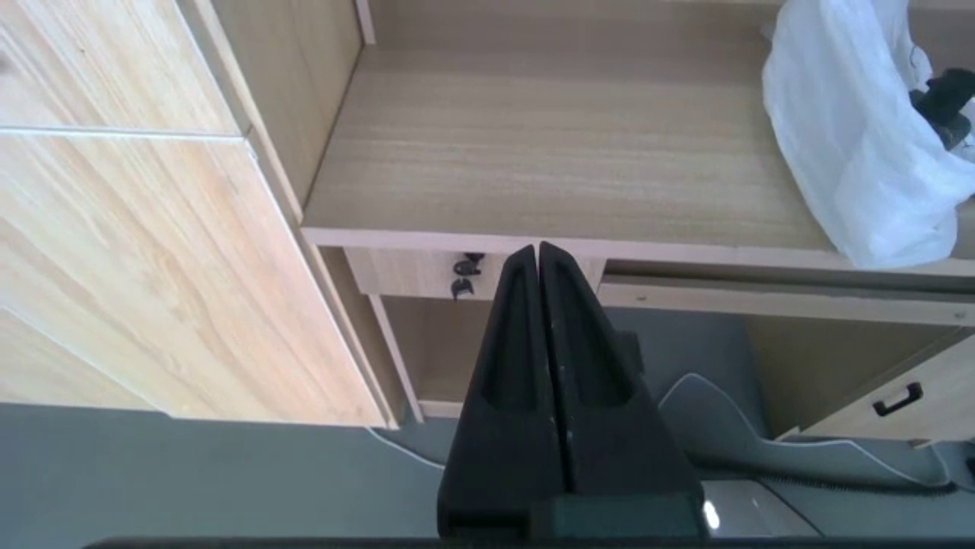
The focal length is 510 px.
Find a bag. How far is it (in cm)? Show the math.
Position in the image: (885, 185)
Edge pixels: (786, 162), (914, 110)
Apparent span = √((914 − 786)² + (162 − 110)²) = 138 px
Physical span ≈ 12.3 cm
Distance = focal length × physical span / apparent span = 510 × 12.3 / 138 = 45.5 cm
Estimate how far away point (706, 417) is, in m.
1.142
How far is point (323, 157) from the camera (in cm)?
57.4
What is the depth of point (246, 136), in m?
0.428
